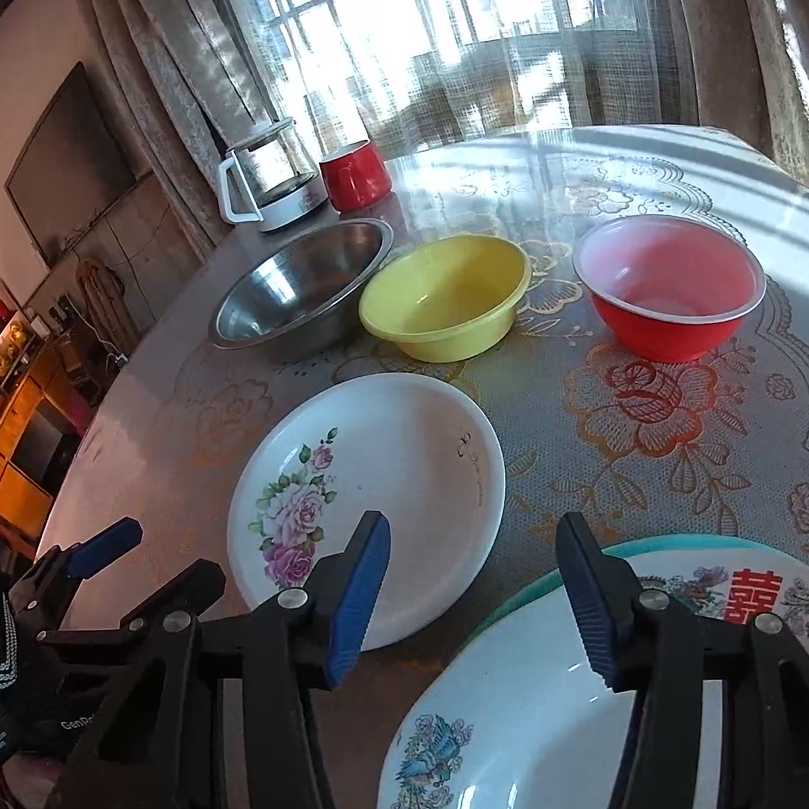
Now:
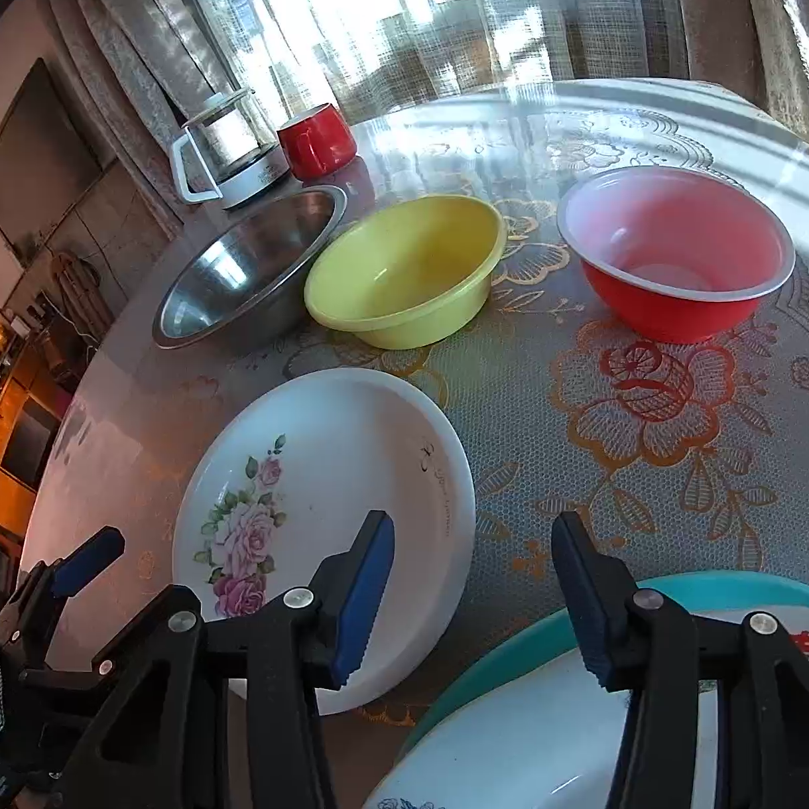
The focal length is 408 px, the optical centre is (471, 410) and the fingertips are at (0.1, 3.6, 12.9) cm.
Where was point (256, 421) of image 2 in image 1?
[310, 416]
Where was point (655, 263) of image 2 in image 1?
[653, 297]
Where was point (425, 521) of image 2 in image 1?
[459, 497]
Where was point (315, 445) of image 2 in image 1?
[364, 436]
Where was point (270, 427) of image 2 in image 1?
[323, 421]
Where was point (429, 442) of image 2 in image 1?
[467, 433]
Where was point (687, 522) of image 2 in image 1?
[675, 500]
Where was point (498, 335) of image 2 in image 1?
[522, 354]
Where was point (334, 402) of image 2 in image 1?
[384, 400]
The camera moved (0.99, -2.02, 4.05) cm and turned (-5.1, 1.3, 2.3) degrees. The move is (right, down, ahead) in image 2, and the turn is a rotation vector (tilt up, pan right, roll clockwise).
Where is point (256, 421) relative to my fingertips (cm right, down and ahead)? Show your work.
In image 1: (310, 416)
Lens distortion: too large to triangulate
Depth ≈ 19.0 cm
Right of the camera ≈ -11.1 cm
Down from the camera ≈ 0.6 cm
From the fingertips = (right, down, depth) − fingertips = (-11.1, 0.6, 19.0) − (0.1, 3.6, 12.9) = (-11.2, -3.0, 6.1) cm
Would closing now pinch that exact spot? no
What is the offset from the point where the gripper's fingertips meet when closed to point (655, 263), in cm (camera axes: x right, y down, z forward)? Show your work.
In image 1: (653, 297)
Lens distortion: too large to triangulate
Depth ≈ 21.1 cm
Right of the camera ≈ 10.8 cm
Down from the camera ≈ -8.6 cm
From the fingertips = (right, down, depth) − fingertips = (10.8, -8.6, 21.1) − (0.1, 3.6, 12.9) = (10.7, -12.2, 8.2) cm
Would closing now pinch that exact spot? no
